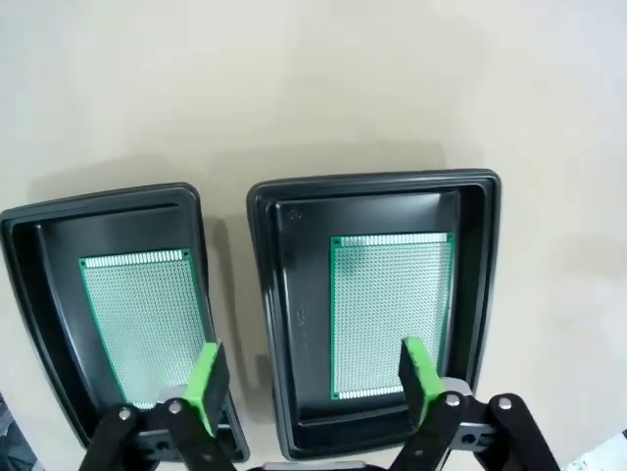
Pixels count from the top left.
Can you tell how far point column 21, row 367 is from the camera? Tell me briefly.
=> Point column 21, row 367 sits about 20.5 cm away.
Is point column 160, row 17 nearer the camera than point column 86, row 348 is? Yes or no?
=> Yes.
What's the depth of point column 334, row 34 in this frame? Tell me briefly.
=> Maybe 17.8 cm.
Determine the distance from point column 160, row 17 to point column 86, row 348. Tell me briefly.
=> Looks like 22.2 cm.
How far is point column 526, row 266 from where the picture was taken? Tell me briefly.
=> About 23.1 cm.
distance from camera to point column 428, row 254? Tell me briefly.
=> Approximately 21.7 cm.
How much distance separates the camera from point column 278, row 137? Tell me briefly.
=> Approximately 19.0 cm.
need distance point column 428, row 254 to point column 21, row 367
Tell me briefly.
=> Roughly 33.1 cm in a straight line.
